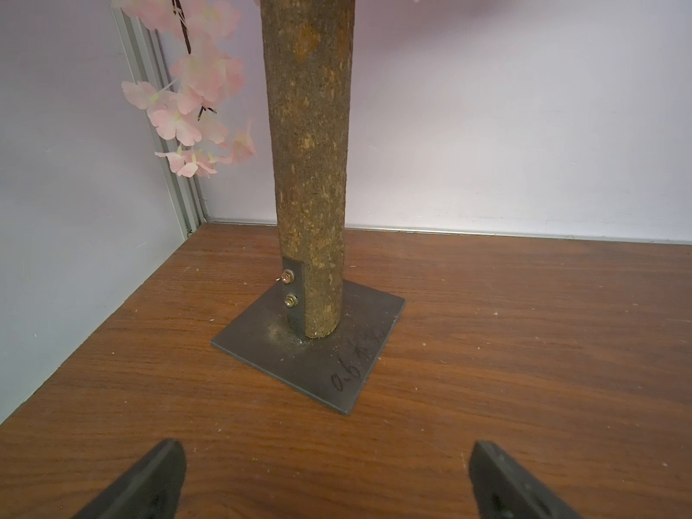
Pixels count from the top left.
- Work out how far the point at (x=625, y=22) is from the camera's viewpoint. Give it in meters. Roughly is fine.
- roughly 0.33 m
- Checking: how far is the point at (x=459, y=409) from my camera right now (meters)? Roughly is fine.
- roughly 0.21 m
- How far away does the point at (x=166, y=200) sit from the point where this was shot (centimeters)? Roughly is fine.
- roughly 39 cm
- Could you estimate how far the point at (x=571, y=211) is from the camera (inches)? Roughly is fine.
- roughly 17 in
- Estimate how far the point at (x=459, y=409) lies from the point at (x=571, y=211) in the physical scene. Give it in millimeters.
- roughly 359 mm
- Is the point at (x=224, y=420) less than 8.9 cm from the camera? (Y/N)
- N
